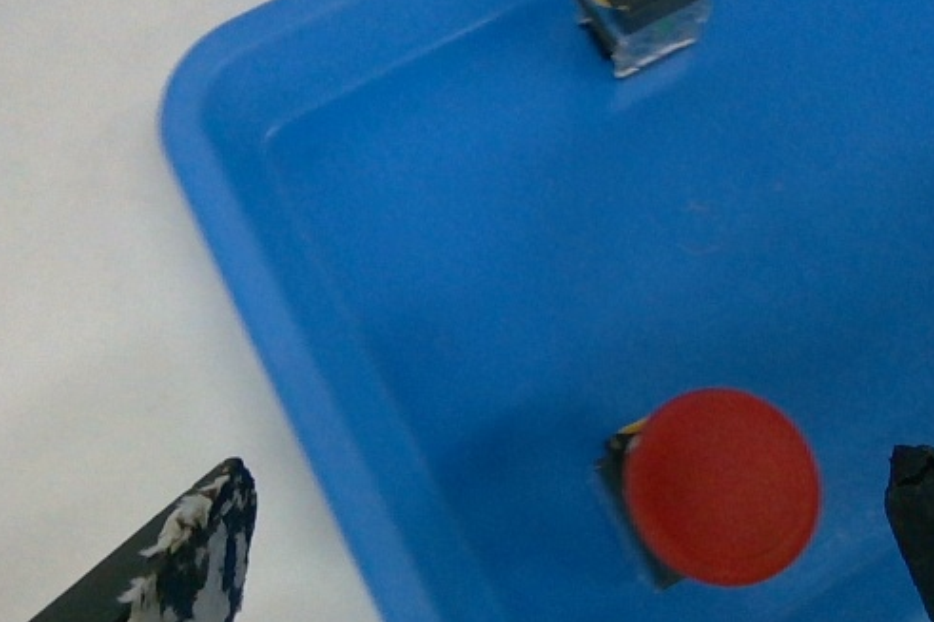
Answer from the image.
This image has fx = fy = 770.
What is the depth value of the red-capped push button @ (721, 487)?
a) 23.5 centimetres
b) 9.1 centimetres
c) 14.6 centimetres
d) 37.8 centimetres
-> c
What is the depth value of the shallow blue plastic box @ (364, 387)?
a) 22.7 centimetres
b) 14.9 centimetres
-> a
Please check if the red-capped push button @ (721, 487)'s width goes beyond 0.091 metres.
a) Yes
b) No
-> b
